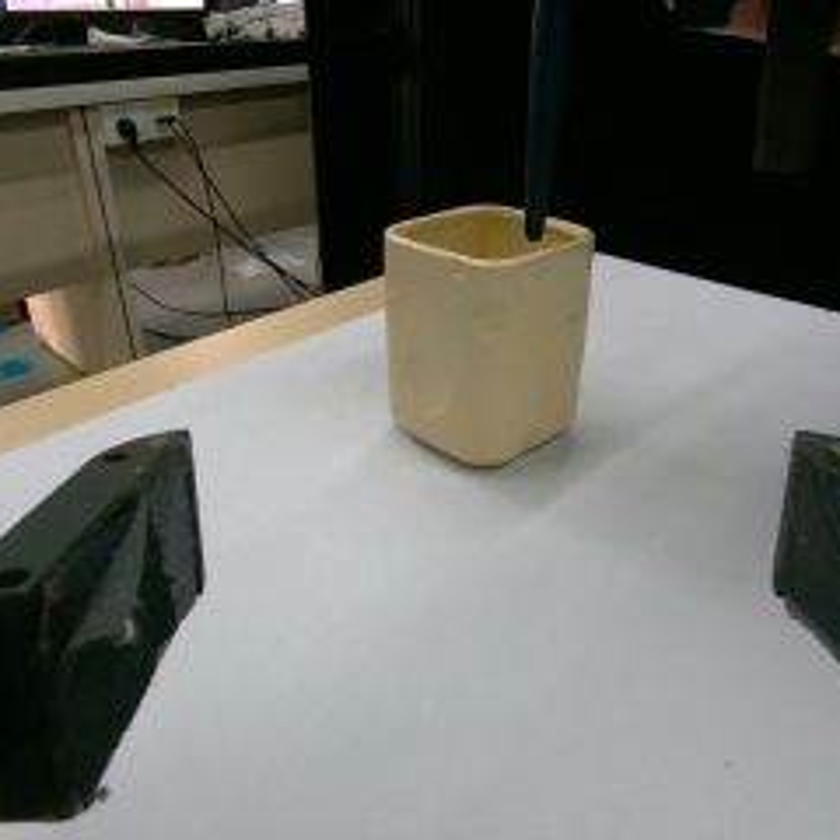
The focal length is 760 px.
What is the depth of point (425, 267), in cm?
34.7
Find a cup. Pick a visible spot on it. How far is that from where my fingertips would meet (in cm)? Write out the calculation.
Where the fingertips would meet: at (494, 469), depth ≈ 11.4 cm
Cup: at (484, 288), depth ≈ 33.3 cm
Ahead = object depth - fingertip depth = 33.3 - 11.4 = 21.9 cm
Right of the fingertips ≈ 1.4 cm
Down from the fingertips ≈ -6.5 cm
Straight-line distance = √(ahead² + right² + down²) = √(21.9² + 1.4² + (-6.5)²) = 22.9 cm
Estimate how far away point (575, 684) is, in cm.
26.8
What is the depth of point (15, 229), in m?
1.469
